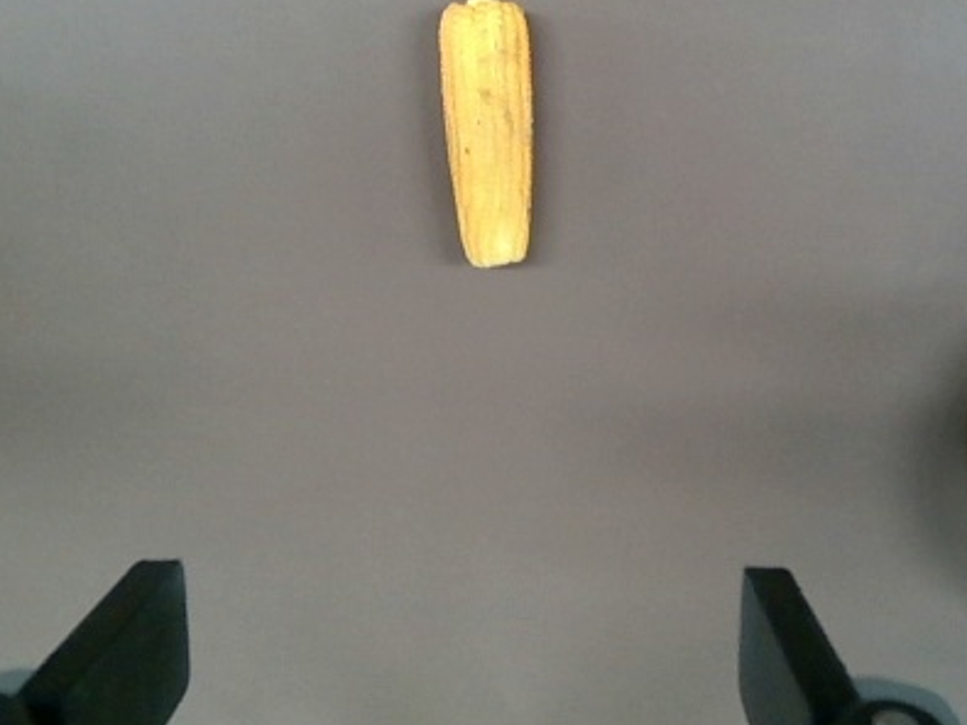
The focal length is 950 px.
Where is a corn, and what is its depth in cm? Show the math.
Location: (488, 94)
Edge pixels: (446, 134), (532, 129)
Size in the image = √((532 − 446)² + (134 − 129)²) = 86 px
Physical size ≈ 4.9 cm
Depth = focal length × physical size ÷ size in the image = 950 × 4.9 ÷ 86 = 54.1 cm
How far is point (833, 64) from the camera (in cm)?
57.7
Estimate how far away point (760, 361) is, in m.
0.614
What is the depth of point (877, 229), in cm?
59.8
